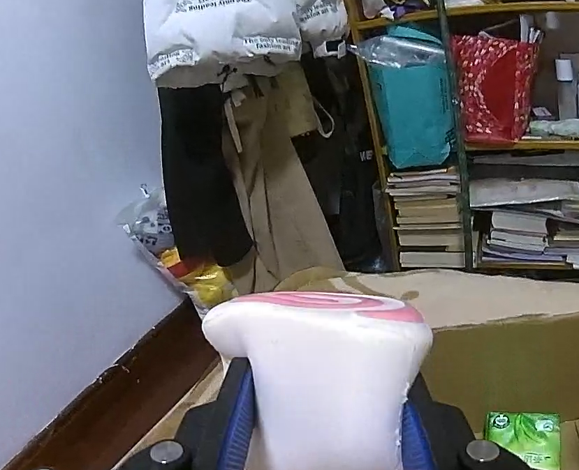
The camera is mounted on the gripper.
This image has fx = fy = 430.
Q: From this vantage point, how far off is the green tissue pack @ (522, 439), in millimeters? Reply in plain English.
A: The z-distance from the camera to the green tissue pack @ (522, 439) is 226 mm.
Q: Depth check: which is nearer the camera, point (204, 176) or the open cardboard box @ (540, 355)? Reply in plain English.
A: Looking at point (204, 176) and the open cardboard box @ (540, 355), the camera sits closer to the open cardboard box @ (540, 355).
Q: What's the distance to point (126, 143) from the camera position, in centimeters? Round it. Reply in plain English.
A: From where the picture was taken, point (126, 143) is about 110 cm away.
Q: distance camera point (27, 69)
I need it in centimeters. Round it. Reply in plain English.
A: Point (27, 69) is at a depth of 86 cm.
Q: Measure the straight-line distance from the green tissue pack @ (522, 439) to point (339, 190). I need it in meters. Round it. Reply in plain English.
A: From the green tissue pack @ (522, 439) to point (339, 190) it is 0.97 m.
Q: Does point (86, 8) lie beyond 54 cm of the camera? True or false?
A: true
